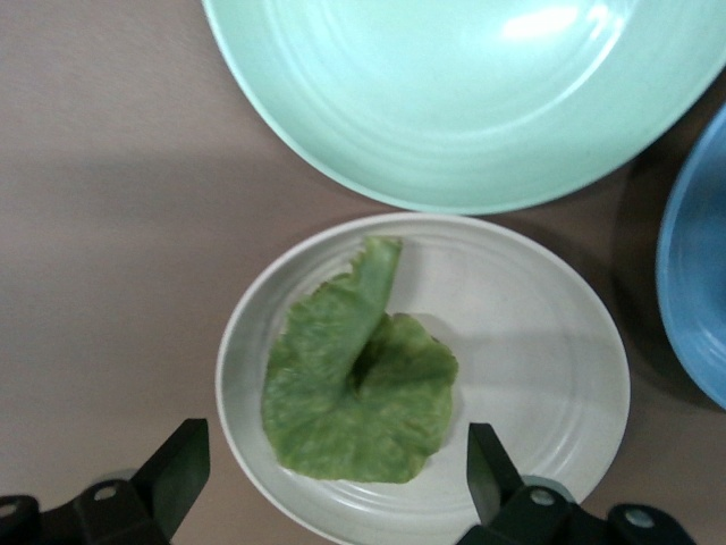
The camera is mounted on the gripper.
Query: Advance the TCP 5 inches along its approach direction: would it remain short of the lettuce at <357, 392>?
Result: No
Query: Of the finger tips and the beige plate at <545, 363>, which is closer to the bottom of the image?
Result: The finger tips
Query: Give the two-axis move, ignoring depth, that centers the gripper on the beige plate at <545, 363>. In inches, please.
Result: Right by 3.9 inches, up by 0.6 inches
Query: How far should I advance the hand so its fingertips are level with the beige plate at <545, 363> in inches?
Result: About 2.2 inches
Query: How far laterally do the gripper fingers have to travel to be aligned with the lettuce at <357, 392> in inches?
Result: Right by 0.2 inches
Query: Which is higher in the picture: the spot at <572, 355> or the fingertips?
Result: The spot at <572, 355>
